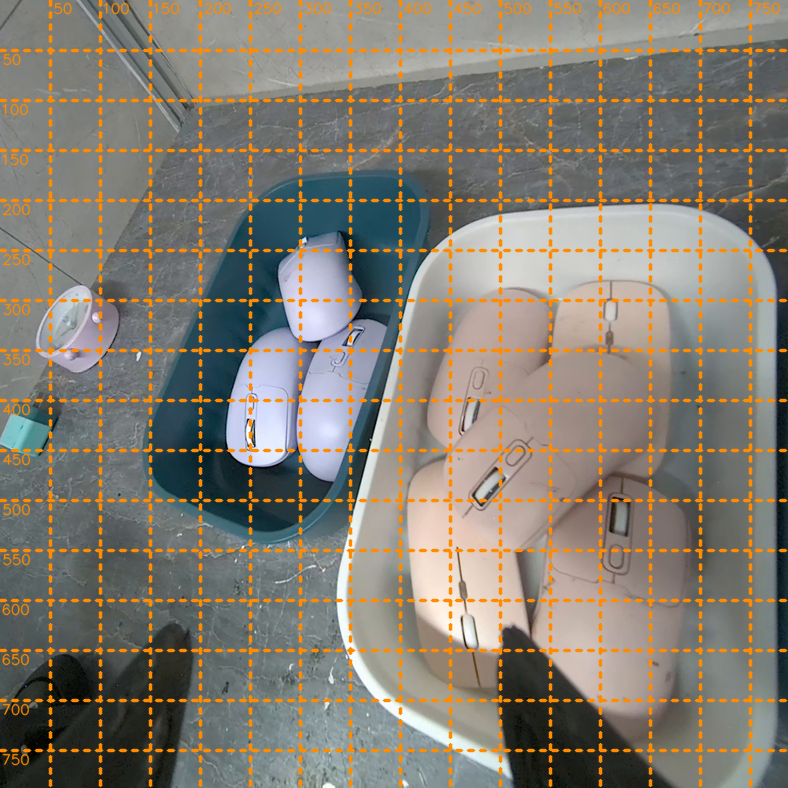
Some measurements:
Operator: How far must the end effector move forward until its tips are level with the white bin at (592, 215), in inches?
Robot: 7.2 in
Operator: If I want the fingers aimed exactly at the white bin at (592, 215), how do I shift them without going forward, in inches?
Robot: Right by 5.0 in; up by 2.5 in
